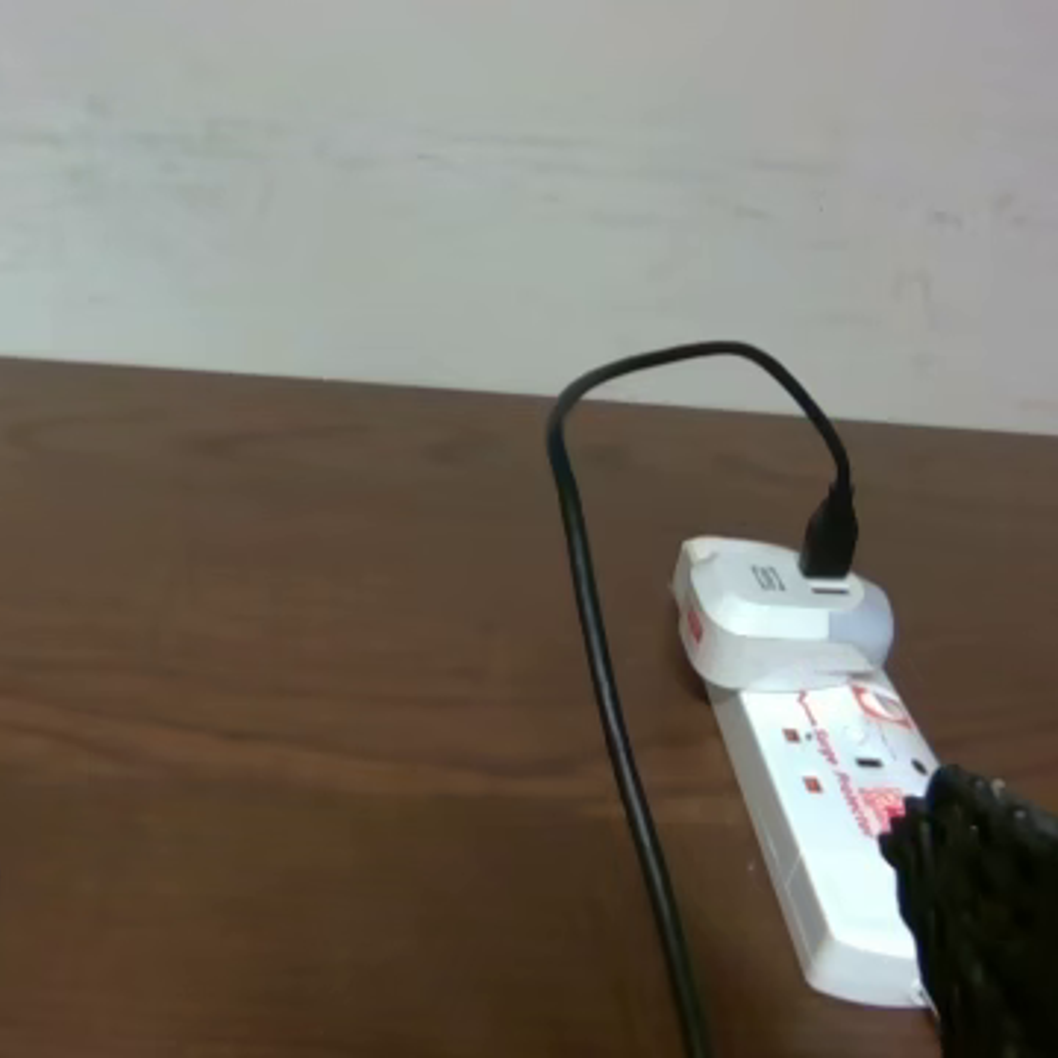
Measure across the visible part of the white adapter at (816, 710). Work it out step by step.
Real size ≈ 16.4 cm
Edges: (755, 542), (922, 997)
Size in the image = √((922 − 755)² + (997 − 542)²) = 485 px
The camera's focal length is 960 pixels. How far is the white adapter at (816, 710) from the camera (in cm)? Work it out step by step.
Depth = focal length × real size / size in the image = 960 × 16.4 / 485 = 32.5 cm
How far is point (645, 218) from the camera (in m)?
0.547
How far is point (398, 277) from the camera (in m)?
0.574
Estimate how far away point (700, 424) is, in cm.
57.2
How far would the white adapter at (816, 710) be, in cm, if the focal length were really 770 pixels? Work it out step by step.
Depth = focal length × real size / size in the image = 770 × 16.4 / 485 = 26.0 cm
